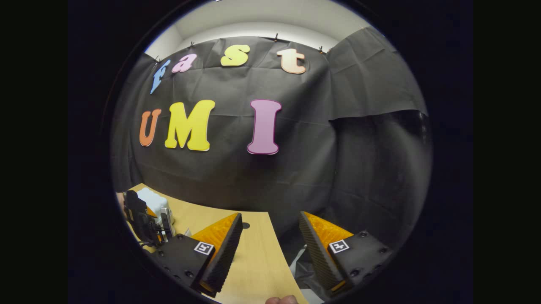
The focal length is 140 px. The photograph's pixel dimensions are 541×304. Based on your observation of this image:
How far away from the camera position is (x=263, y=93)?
650mm

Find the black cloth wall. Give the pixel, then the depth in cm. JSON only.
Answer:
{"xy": [274, 177], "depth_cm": 72.9}

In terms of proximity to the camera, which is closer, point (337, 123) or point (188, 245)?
point (188, 245)

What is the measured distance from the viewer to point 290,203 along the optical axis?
76.3 centimetres

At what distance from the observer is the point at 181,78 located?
571 mm

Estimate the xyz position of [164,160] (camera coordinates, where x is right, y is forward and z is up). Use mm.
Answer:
(-616, 649, 28)

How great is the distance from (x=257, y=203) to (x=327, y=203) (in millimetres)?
434

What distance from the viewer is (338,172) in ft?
2.372

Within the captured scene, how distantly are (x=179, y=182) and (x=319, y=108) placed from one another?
95.2cm

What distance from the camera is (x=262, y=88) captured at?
0.646 metres

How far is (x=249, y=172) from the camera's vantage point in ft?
2.325

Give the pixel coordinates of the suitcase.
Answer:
[154,202]

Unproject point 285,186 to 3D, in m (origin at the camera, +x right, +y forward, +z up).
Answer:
(0.087, 0.743, -0.135)

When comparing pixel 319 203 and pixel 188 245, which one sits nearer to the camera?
pixel 188 245

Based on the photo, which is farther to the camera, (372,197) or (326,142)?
(326,142)

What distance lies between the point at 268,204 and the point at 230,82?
797 mm

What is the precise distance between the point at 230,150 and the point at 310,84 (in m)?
0.634

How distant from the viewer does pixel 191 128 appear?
2.108ft

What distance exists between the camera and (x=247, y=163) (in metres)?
0.700
